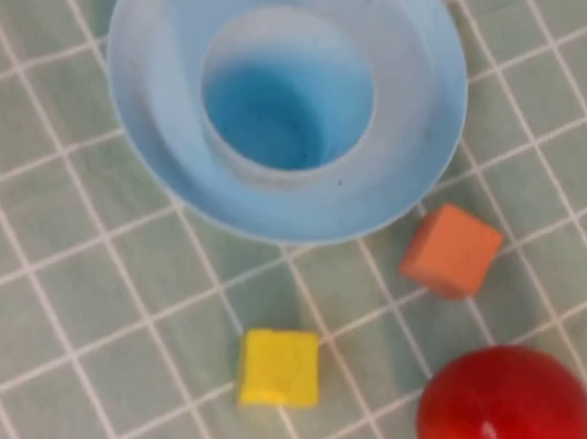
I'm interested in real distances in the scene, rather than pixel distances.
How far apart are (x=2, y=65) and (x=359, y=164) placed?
18.6 centimetres

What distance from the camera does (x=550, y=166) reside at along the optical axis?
478 millimetres

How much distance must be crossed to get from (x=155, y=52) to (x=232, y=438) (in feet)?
0.659

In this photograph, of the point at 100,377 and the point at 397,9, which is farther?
the point at 397,9

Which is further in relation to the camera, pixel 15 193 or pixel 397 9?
pixel 397 9

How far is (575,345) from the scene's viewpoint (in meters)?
0.461

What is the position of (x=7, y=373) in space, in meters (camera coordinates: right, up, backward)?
(-0.135, -0.073, -0.398)

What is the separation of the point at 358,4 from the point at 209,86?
0.102 meters

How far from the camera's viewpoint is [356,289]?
1.442 feet

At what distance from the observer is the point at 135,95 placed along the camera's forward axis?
16.92 inches

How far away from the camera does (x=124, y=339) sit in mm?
412

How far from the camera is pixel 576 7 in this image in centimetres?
50.0

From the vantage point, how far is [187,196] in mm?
424

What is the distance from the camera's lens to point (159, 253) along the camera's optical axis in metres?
0.423

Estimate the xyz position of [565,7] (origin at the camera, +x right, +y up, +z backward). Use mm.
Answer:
(158, 123, -498)

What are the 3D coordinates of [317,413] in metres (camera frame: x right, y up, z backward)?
(0.012, -0.099, -0.424)

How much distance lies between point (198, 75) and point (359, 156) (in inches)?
3.71

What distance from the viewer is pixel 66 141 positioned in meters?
0.424

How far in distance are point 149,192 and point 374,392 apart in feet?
0.508

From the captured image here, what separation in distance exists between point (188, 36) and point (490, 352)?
0.731ft
